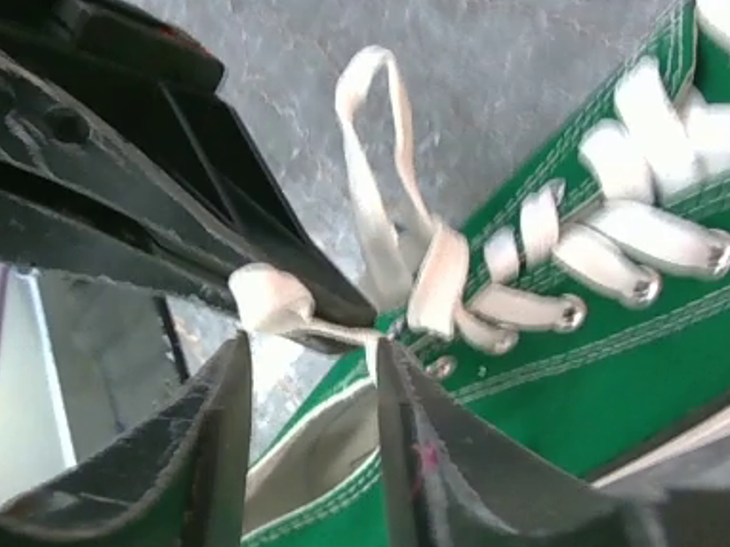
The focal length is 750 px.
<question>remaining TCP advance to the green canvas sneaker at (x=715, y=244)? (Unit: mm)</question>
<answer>26</answer>
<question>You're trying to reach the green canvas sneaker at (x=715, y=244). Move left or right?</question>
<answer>right</answer>
